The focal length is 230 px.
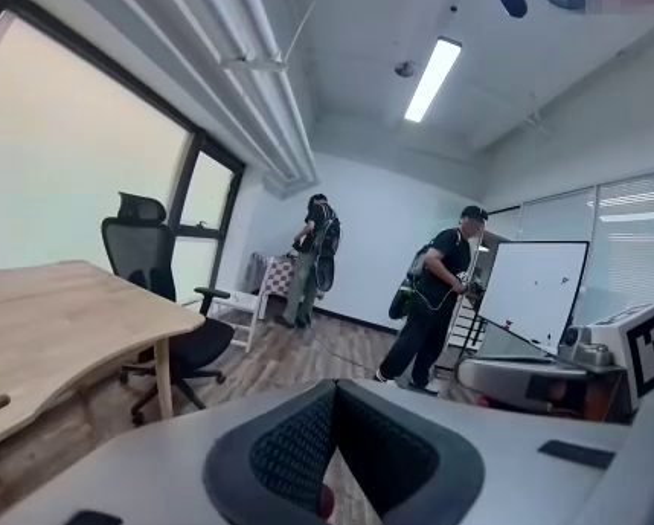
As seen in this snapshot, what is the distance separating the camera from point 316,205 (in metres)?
2.68

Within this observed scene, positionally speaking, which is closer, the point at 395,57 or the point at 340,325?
the point at 395,57

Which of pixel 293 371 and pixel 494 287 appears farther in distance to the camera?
pixel 494 287

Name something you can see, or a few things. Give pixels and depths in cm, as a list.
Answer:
- whiteboard (529, 298): 168.0 cm

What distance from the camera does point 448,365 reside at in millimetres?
2728

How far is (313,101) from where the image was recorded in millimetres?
3257

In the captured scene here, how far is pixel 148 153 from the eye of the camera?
1.31m

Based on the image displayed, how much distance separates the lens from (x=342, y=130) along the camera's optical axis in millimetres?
3594

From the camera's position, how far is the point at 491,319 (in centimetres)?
215.1

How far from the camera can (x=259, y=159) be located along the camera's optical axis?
242.7 centimetres

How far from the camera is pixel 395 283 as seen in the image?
12.019 ft

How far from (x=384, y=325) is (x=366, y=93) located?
3.65 metres

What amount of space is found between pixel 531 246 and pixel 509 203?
135.5 cm

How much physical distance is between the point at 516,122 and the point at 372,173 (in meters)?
2.31

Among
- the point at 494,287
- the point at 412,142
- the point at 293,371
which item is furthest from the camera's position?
the point at 412,142

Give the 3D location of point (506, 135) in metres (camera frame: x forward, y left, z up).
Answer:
(2.848, -2.877, 2.082)

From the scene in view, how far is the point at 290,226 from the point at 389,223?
5.267 ft

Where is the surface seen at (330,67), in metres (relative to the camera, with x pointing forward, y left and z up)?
(2.497, -0.021, 2.551)
